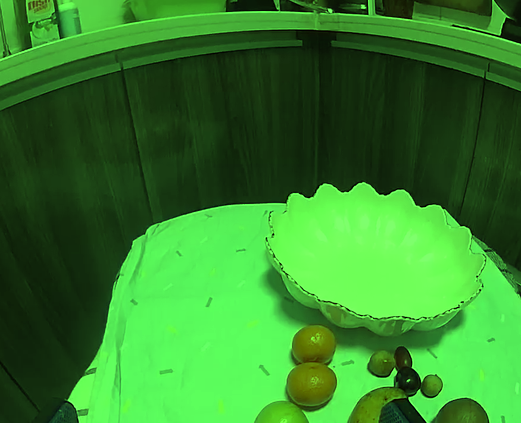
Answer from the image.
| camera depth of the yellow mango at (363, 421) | 26 cm. |
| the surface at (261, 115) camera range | 75 cm. |
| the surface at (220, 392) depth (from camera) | 32 cm. |
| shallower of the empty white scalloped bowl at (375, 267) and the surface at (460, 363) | The surface at (460, 363). |
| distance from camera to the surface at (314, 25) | 72 cm. |
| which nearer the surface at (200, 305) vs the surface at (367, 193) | The surface at (200, 305). |
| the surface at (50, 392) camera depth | 63 cm. |
